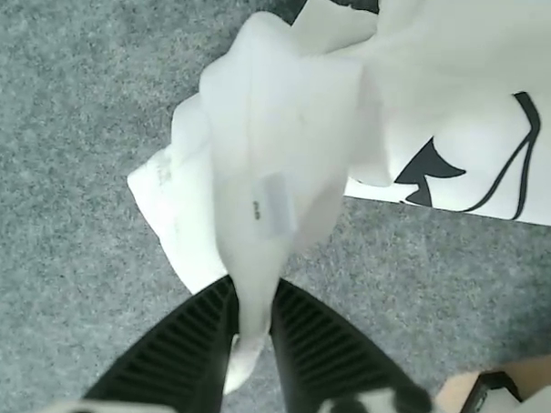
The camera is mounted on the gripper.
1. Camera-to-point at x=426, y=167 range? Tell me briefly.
0.185 meters or so.
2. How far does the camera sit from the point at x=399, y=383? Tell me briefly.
It's 0.082 meters away.
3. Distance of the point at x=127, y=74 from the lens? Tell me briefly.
Estimated at 0.197 meters.
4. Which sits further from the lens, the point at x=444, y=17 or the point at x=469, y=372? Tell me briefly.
The point at x=469, y=372 is farther.
